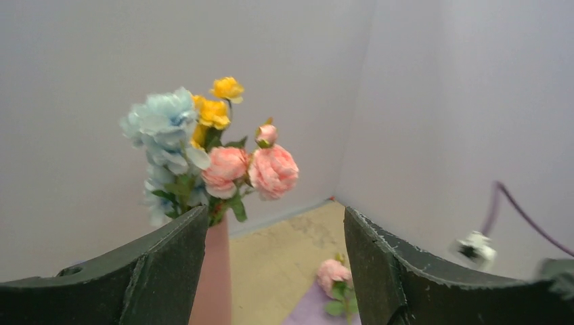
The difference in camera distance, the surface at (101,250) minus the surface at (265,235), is -0.229 m.
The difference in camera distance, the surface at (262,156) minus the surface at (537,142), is -0.262 m.
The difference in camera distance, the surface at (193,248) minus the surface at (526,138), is -0.528 m.
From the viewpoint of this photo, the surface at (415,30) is 0.800 m away.
